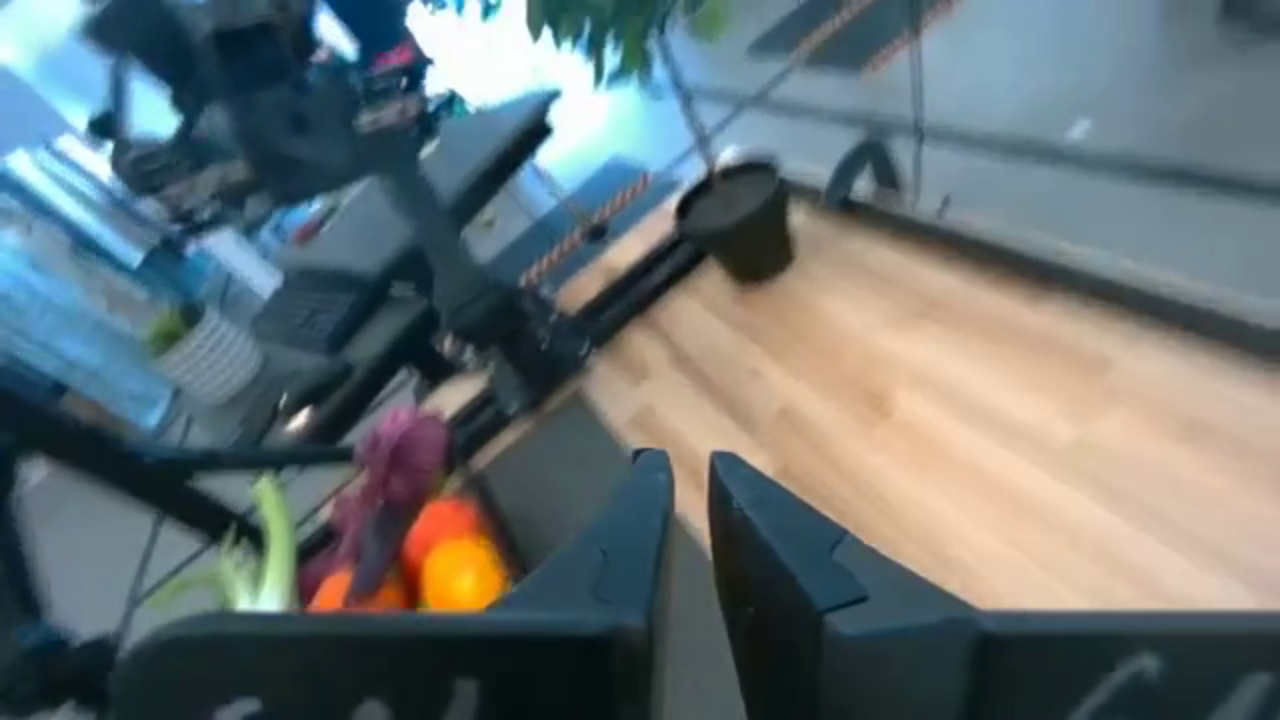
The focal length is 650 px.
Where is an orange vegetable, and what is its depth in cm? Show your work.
Location: (451, 519)
Endpoints: (402, 551), (477, 505)
Apparent size = √((477 − 402)² + (551 − 505)²) = 88 px
Real size ≈ 6.5 cm
Distance = focal length × real size / apparent size = 650 × 6.5 / 88 = 48.0 cm
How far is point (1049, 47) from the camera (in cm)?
214.6
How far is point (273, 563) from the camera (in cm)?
52.0
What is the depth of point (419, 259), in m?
1.01
